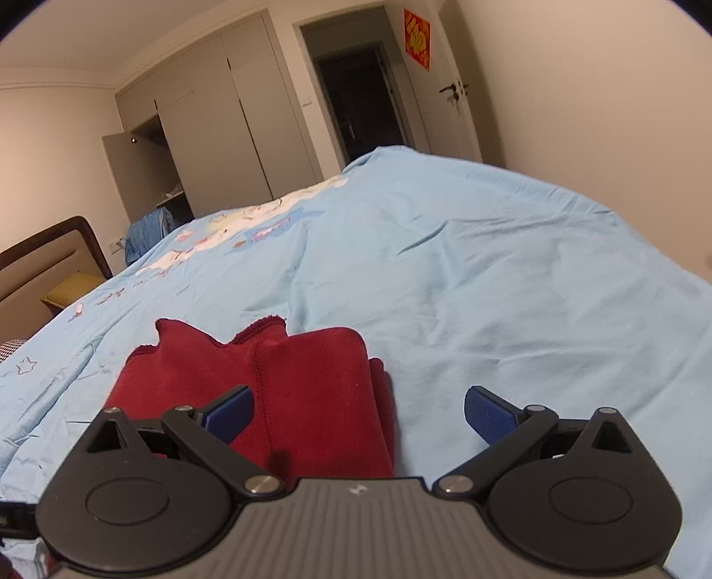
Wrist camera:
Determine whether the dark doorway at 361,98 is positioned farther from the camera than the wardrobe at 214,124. yes
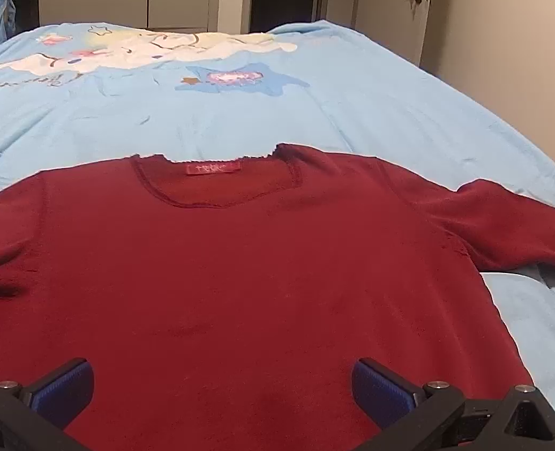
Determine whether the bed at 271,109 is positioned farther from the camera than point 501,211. yes
